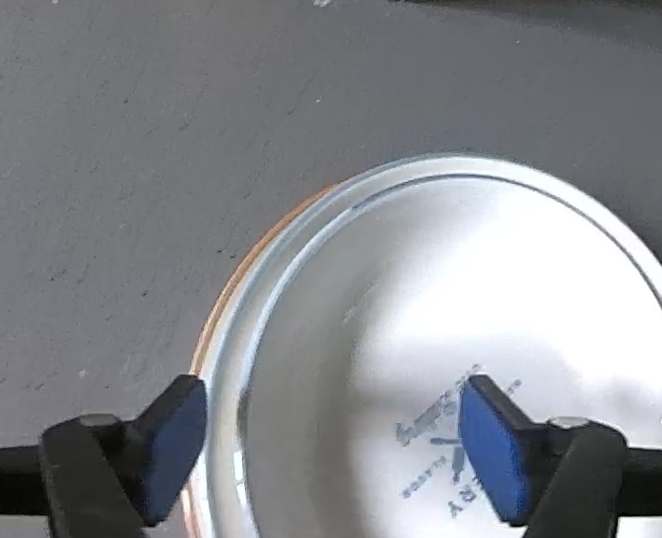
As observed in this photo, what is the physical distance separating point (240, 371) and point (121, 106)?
11.6 cm

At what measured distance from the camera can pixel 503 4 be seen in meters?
0.338

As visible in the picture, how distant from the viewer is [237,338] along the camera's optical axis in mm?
199

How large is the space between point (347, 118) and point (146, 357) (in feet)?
0.415

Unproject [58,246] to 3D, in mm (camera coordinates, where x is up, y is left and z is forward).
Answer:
(7, 93, 227)

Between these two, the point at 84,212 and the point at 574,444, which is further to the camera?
the point at 84,212

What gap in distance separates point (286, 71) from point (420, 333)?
121 mm

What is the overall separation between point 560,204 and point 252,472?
139 mm

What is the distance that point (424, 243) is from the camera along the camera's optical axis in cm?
23.6

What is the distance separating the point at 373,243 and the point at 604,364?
0.095 m

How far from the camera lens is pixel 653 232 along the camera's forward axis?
0.338m

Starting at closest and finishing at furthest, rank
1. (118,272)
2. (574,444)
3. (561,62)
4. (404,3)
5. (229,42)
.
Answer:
1. (574,444)
2. (118,272)
3. (229,42)
4. (404,3)
5. (561,62)

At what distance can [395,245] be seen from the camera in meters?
0.231

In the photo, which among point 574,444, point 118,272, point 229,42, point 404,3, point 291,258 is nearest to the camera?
point 574,444

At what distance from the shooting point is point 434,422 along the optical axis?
23.4 cm

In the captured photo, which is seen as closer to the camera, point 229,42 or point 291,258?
point 291,258

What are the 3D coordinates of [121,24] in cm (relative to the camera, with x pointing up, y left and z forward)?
(9.5, 8.3, 25.6)

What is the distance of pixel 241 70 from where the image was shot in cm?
27.1

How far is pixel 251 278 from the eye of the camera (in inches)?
8.09

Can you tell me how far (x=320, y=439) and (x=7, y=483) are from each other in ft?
0.430

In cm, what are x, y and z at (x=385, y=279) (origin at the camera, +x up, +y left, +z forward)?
(-0.4, -1.8, 23.2)

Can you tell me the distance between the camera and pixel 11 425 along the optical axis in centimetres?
20.7

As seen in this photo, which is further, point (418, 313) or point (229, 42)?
point (229, 42)
